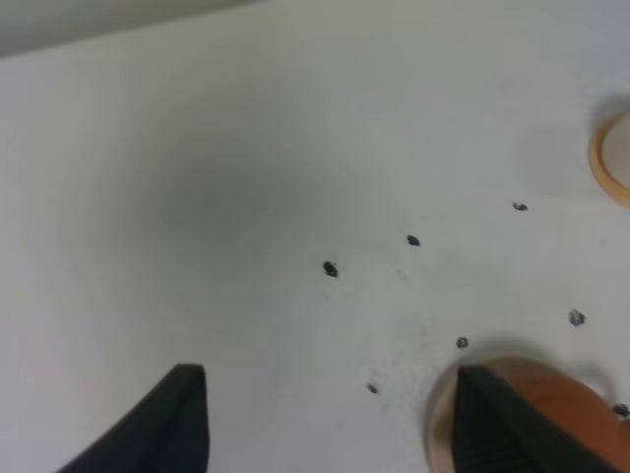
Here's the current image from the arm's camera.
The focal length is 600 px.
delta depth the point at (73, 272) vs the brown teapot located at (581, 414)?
6.0 centimetres
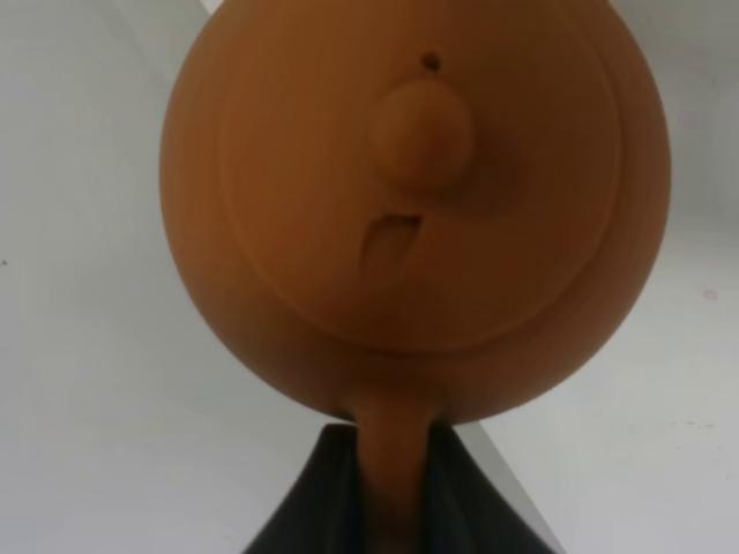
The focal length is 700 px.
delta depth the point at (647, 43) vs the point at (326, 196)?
8.2 centimetres
